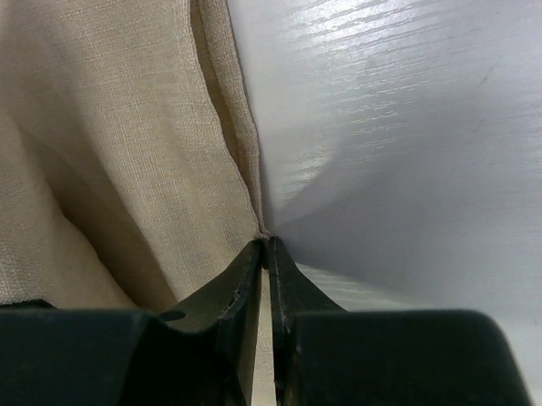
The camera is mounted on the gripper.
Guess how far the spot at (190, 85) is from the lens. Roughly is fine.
0.13 m.
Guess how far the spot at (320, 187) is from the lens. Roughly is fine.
0.12 m.
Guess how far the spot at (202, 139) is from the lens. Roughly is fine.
0.13 m.
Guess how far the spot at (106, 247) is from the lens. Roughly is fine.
0.19 m.
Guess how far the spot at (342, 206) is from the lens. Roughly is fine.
0.12 m.
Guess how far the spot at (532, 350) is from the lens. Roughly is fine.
0.11 m.
